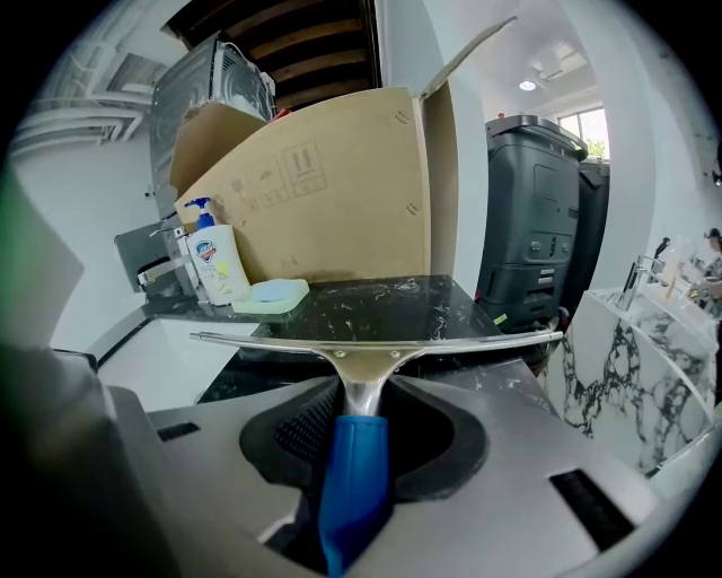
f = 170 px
* **range to the point at (288, 199):** 9.3 inches
* **camera range to the point at (477, 191):** 15.4 inches
* **larger camera distance the point at (319, 191) or the point at (514, 366):** The point at (319, 191)
* **depth reading for the point at (227, 313):** 10.2 inches
* **the point at (252, 178) depth value:** 8.5 inches
* **the point at (345, 142) observed depth:** 7.4 inches
